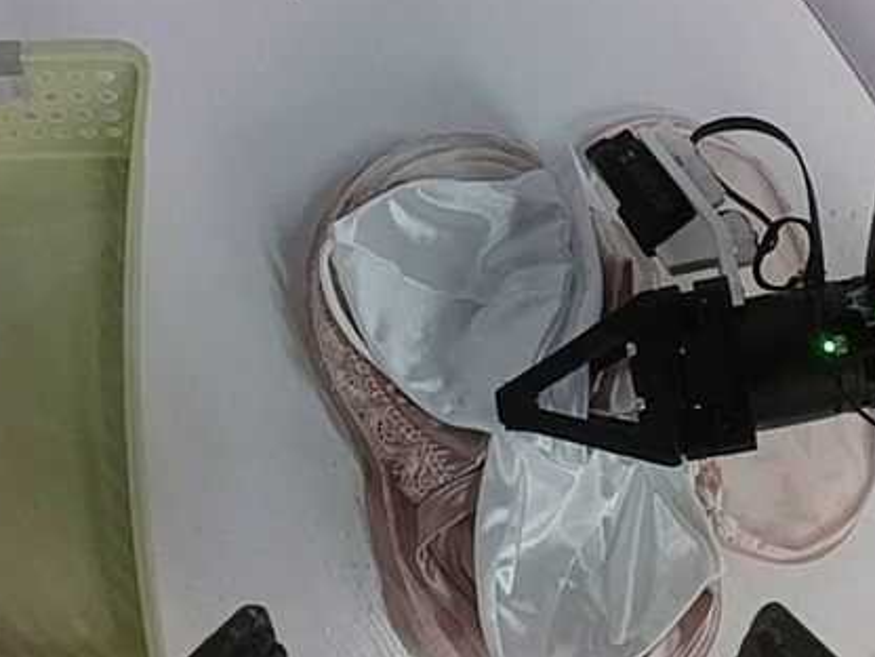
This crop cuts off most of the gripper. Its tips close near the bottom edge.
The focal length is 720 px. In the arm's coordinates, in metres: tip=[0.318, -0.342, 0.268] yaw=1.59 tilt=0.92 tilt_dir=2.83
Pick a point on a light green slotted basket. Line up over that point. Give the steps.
Light green slotted basket: at (13, 647)
Going straight down, the gripper lands at: (306, 589)
Gap right in the image ≈ -0.142 m
Gap up in the image ≈ -0.046 m
Image right, in the arm's axes = (cos(yaw), sin(yaw)) = (cos(1.59), sin(1.59)) = (-0.019, 1.000)
Image up, in the arm's axes = (-sin(yaw), cos(yaw)) = (-1.000, -0.019)
Move = gap right · image right + gap up · image up = -0.142 · (-0.019, 1.000) + (-0.046) · (-1.000, -0.019) = (0.049, -0.141) m
Target = tip + move = (0.318, -0.342) + (0.049, -0.141) = (0.367, -0.483) m
Distance to move = √(0.049² + (-0.141)²) = 0.149 m
Lined up before moving (within 0.02 m)? 0.149 ≥ 0.02, so no
